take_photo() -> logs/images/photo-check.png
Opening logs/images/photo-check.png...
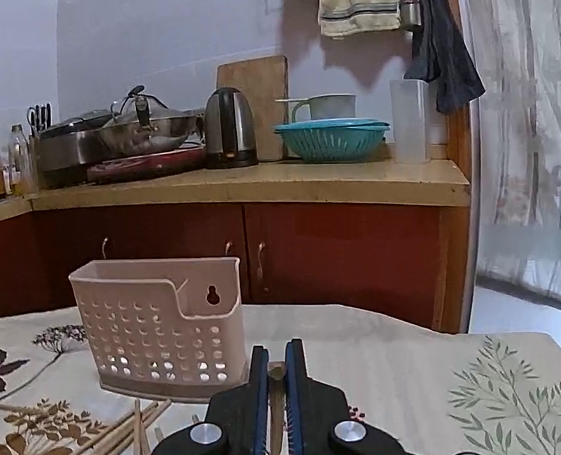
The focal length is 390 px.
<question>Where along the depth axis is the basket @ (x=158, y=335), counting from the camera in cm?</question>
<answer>36.3</answer>
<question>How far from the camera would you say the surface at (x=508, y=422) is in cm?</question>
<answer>29.7</answer>
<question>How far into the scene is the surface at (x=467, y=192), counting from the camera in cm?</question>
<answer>55.2</answer>
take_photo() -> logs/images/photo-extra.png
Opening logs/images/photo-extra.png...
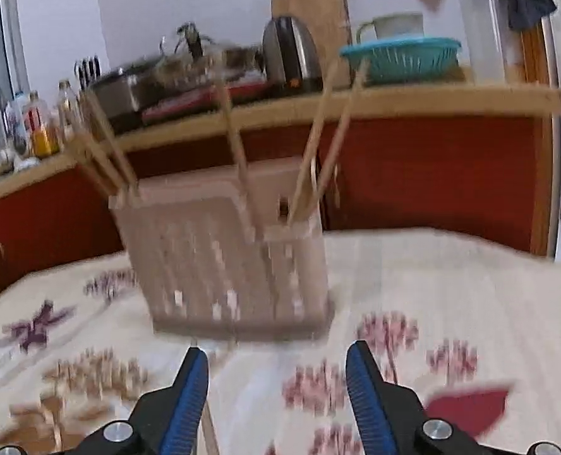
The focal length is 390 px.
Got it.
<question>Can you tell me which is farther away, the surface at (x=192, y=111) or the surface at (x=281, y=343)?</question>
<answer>surface at (x=192, y=111)</answer>
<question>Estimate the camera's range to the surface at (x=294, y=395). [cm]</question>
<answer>26.5</answer>
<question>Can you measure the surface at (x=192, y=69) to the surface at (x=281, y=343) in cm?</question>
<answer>81.9</answer>
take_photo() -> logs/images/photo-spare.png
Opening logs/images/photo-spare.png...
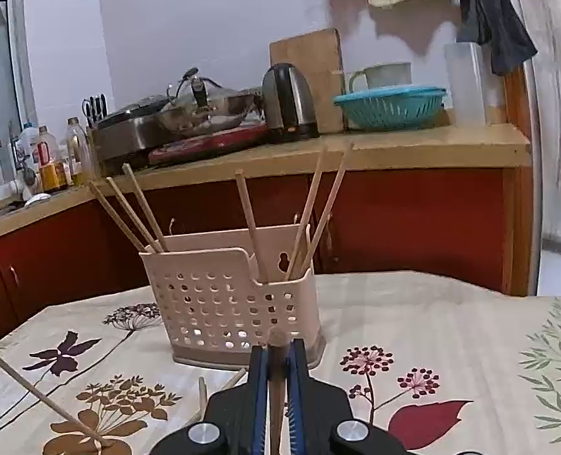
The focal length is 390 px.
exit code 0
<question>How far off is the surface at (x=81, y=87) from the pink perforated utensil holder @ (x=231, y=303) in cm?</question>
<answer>166.7</answer>
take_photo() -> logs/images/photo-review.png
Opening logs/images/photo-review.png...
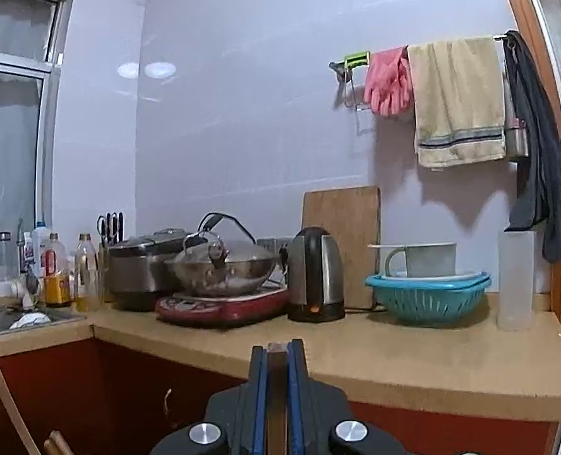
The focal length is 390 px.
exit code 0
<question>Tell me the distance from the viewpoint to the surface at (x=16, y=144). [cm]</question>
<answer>145.0</answer>
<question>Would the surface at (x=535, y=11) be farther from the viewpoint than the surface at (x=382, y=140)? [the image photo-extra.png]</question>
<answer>yep</answer>
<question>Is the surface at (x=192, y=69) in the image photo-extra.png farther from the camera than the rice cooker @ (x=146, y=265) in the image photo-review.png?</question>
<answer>nope</answer>
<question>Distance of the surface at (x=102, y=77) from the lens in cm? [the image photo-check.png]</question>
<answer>146.7</answer>
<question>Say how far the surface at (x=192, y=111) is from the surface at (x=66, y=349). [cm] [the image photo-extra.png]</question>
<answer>67.9</answer>
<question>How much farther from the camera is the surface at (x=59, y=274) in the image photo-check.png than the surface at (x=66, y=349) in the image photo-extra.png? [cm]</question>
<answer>63.7</answer>
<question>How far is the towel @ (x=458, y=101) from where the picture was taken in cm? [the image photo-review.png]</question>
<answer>88.2</answer>
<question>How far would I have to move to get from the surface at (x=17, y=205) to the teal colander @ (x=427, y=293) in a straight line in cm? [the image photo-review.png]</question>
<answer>163.6</answer>
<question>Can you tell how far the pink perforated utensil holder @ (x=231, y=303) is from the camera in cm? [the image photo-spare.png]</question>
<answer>38.5</answer>
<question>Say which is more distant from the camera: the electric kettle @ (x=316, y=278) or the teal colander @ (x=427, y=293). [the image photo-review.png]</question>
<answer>electric kettle</answer>
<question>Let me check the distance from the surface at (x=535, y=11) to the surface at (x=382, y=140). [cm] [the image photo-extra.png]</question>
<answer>63.5</answer>
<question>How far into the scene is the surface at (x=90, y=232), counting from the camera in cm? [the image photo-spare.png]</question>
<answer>106.9</answer>
